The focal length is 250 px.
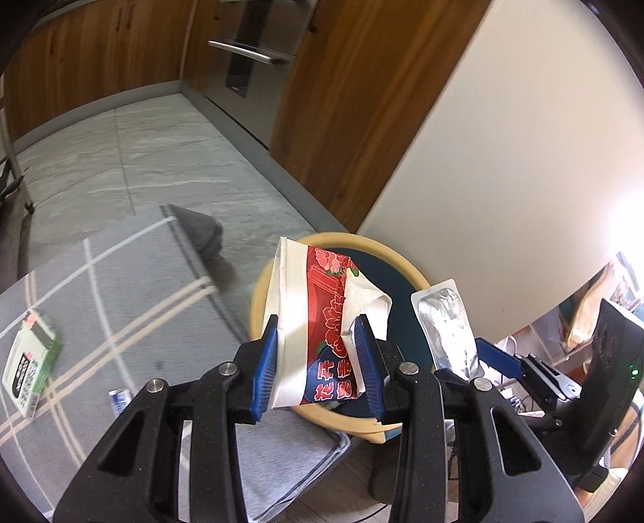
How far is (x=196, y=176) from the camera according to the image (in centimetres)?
70.2

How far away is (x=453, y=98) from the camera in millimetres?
225

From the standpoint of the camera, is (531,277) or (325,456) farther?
(531,277)

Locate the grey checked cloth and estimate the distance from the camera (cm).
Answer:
(121, 290), 22.5 cm

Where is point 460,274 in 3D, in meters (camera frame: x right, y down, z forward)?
(0.208, 0.015, 0.324)

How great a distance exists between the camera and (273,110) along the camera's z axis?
2.009 ft

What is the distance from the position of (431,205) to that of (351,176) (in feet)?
0.830

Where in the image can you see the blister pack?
[449,326]

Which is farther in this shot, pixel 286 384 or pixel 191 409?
pixel 286 384

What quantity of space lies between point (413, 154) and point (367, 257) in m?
0.165

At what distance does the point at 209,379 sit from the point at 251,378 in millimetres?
14

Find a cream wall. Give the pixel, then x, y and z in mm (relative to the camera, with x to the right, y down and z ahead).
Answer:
[503, 161], at (222, -124, 218)

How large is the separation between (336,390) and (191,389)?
0.251 feet

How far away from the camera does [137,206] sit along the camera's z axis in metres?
0.560

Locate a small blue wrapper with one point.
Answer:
(119, 400)

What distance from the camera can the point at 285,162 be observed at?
2.184 feet

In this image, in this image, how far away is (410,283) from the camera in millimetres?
350

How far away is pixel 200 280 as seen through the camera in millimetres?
269

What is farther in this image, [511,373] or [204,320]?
[204,320]

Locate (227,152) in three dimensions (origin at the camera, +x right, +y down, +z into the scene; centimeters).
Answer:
(-34.4, -41.9, 82.0)

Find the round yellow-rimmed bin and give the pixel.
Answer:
[258, 298]

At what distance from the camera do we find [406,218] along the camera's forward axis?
1.173ft
